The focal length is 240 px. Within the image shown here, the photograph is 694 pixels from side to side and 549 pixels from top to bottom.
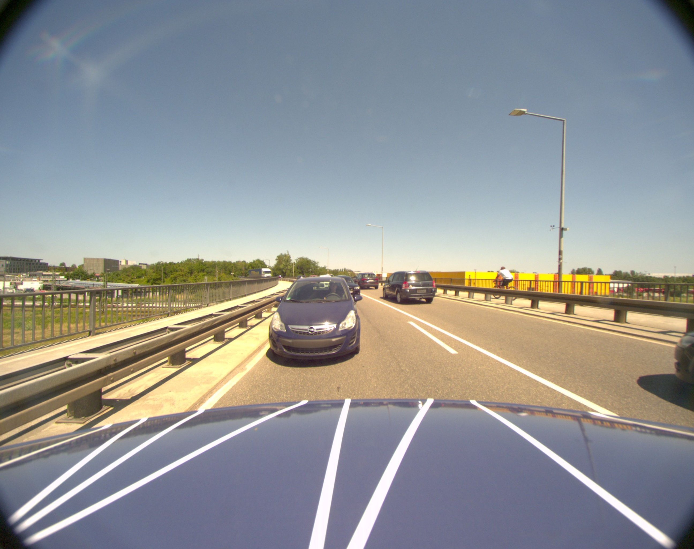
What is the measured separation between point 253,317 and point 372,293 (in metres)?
14.0

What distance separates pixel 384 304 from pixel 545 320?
6.86 meters

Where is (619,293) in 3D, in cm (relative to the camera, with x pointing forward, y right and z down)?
(875, 972, 58)

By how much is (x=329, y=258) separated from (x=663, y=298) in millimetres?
59869

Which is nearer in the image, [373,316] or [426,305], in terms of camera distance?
[373,316]

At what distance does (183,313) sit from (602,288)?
15.2 metres

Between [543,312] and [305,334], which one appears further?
[543,312]

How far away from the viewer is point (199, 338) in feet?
12.6

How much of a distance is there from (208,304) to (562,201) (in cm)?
1618

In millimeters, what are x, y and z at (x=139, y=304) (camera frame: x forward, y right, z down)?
(6512, -5572, 728)

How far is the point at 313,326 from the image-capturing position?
4.12 meters

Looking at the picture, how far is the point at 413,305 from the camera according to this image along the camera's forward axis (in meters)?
12.1

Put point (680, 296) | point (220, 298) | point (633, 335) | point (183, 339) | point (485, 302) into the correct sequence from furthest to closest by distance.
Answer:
point (485, 302) → point (220, 298) → point (680, 296) → point (633, 335) → point (183, 339)

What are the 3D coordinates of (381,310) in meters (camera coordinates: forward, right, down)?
(10.79, 1.46, 1.49)

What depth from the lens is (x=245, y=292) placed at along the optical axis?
47.4ft

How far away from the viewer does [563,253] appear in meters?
11.1

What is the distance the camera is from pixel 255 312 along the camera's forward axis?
6456 mm

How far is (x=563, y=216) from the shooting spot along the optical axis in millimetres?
11134

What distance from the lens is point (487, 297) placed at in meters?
11.6

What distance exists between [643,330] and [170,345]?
10469 mm

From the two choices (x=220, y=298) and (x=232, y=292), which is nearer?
(x=220, y=298)

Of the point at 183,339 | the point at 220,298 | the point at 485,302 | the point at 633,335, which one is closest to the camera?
the point at 183,339

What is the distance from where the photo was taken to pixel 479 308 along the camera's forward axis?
1086cm
